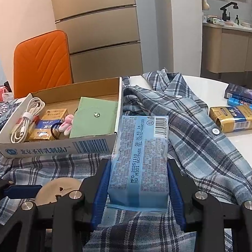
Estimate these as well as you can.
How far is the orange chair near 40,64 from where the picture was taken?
About 60.0 centimetres.

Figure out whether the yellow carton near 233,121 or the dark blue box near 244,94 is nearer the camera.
That would be the yellow carton.

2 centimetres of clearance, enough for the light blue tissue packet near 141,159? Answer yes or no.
No.

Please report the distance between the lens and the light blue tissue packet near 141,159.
About 11.1 centimetres.

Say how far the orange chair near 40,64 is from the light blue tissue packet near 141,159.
69.8 centimetres or so.

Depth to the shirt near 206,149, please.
About 19.6 centimetres.

